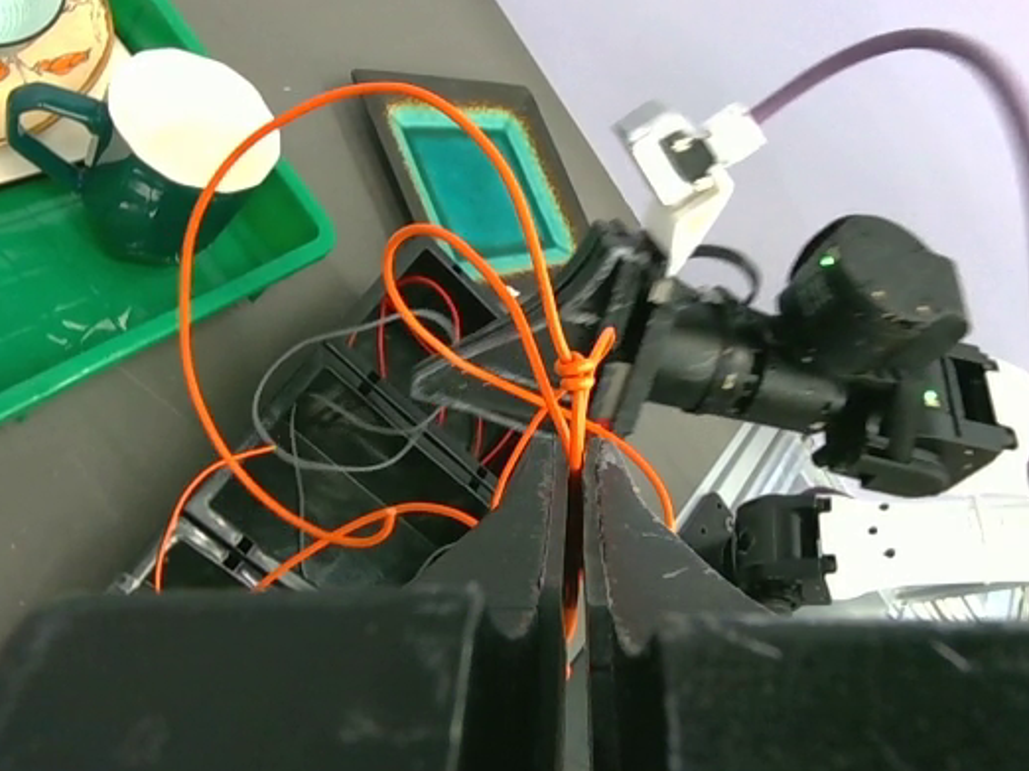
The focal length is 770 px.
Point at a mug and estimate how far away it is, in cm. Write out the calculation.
Pixel: (178, 111)
Edges: (81, 195), (177, 50)
Size in pixels = sqrt((177 - 81)^2 + (195 - 50)^2) = 174 px
True size ≈ 9.5 cm
Depth = focal length * true size / size in pixels = 770 * 9.5 / 174 = 42.0 cm
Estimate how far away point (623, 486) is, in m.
0.114
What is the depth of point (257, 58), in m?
0.577
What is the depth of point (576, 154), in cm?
81.6
